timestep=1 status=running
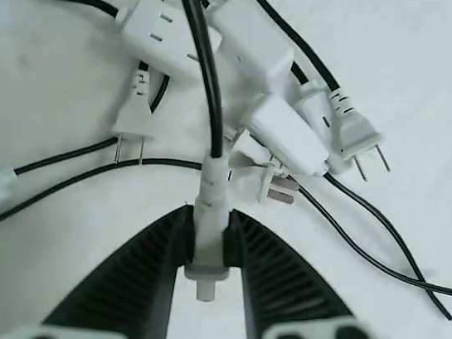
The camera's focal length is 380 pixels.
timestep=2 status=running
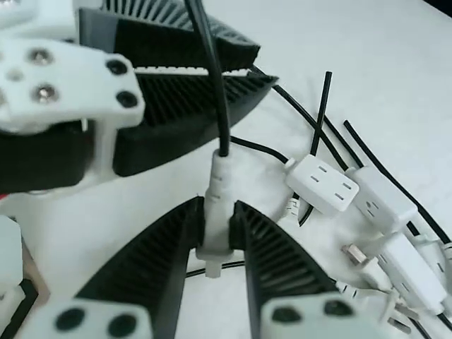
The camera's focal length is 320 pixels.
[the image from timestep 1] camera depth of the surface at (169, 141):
8.8 inches.
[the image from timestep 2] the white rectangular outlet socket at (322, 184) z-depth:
9.6 inches.
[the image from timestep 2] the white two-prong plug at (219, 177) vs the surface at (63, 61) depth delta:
1.7 inches.
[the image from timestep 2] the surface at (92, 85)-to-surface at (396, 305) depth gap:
5.4 inches.
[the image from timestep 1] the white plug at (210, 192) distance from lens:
4.7 inches.
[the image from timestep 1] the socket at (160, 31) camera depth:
7.8 inches.
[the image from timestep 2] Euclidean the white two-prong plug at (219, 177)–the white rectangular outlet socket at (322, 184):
5.8 inches.
